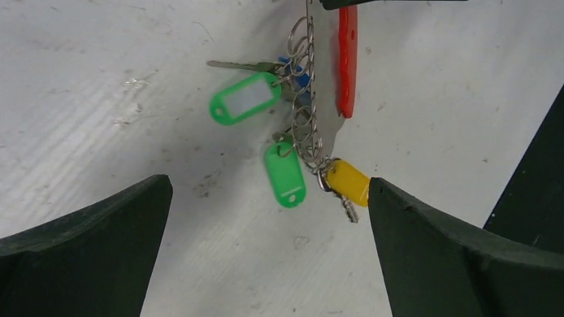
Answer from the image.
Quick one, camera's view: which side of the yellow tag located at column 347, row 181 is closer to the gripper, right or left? left
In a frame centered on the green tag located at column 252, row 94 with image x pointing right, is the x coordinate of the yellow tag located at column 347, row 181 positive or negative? positive
